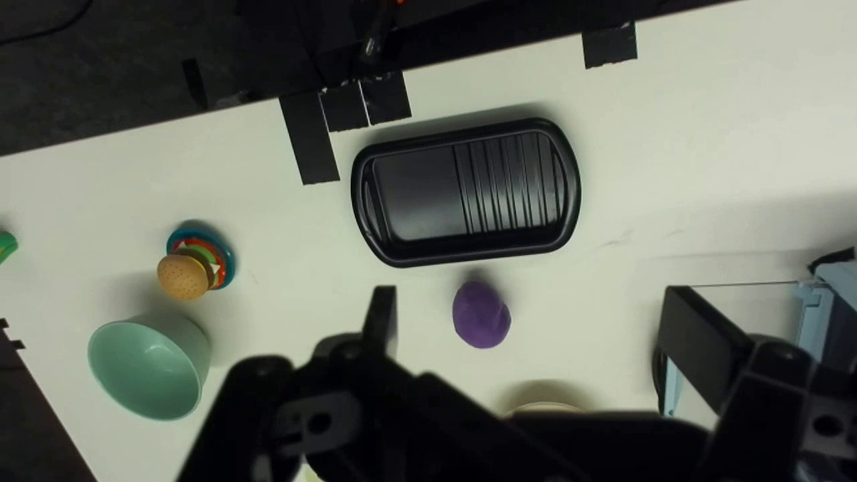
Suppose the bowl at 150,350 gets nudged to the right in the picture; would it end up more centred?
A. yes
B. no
A

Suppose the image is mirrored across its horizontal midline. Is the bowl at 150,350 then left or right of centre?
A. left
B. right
A

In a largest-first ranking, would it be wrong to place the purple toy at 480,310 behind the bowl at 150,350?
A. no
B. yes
A

